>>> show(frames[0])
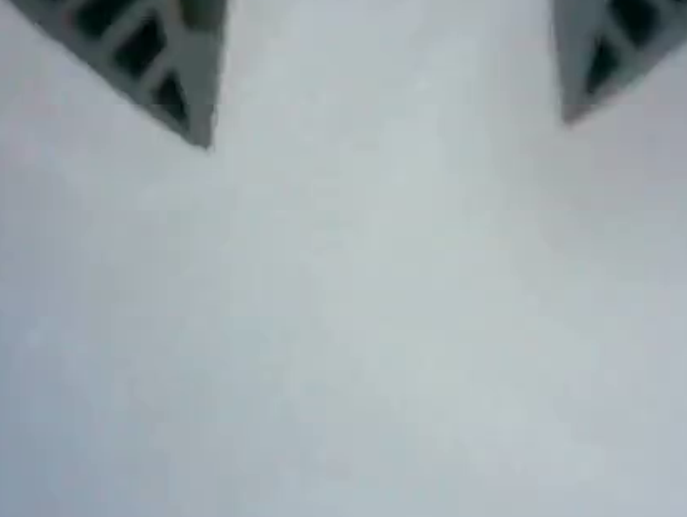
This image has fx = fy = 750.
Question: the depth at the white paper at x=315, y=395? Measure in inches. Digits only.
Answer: 6.5

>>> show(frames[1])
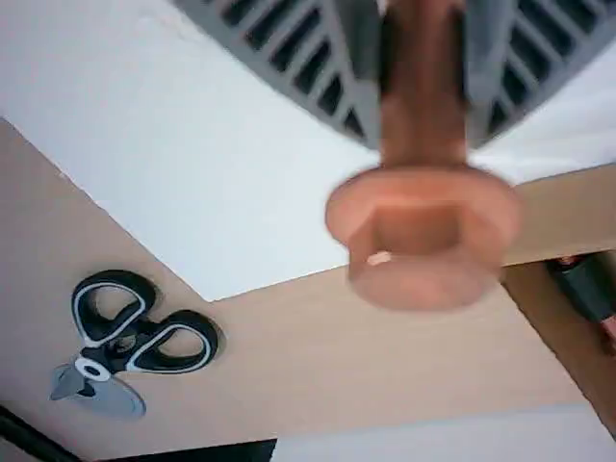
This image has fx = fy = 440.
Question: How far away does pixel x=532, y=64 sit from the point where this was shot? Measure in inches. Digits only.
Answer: 2.7

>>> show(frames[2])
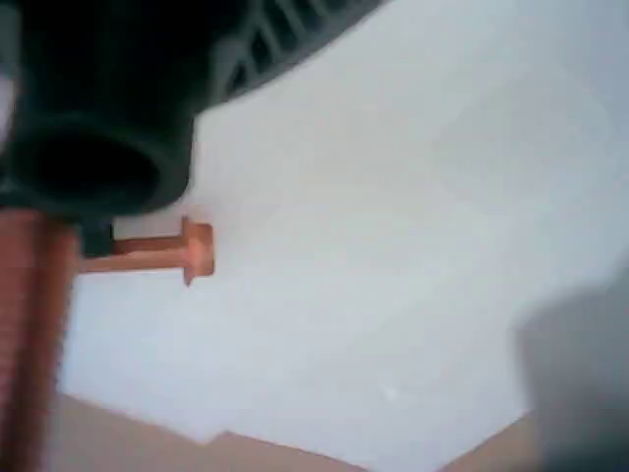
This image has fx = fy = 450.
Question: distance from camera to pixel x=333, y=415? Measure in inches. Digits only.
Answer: 6.9

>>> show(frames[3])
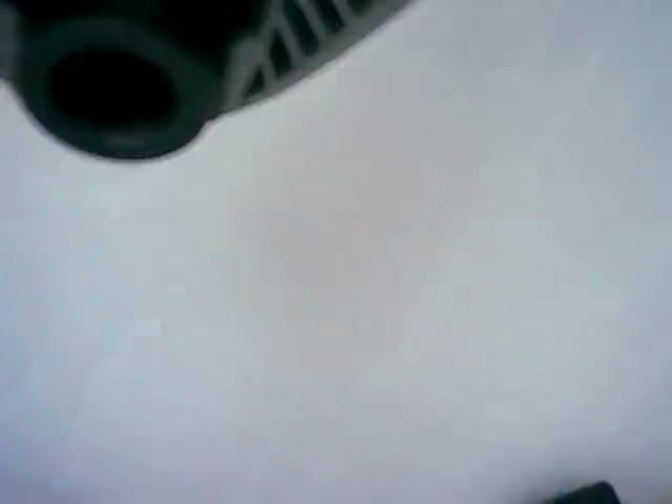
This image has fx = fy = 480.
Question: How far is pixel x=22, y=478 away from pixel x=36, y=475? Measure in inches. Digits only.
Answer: 0.3

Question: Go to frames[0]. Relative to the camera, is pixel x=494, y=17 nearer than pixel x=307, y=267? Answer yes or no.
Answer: no

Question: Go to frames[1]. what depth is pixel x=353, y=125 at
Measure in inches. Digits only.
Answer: 3.3

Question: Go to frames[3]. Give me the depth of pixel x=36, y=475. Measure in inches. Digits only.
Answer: 9.7

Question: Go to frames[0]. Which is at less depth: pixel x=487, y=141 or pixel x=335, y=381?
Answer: pixel x=335, y=381

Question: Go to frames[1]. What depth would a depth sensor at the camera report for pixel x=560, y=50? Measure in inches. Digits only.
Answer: 2.5

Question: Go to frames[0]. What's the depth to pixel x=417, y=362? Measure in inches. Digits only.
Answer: 6.9

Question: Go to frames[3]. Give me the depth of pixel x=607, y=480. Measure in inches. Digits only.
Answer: 9.8

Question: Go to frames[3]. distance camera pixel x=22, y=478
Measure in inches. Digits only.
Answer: 9.7

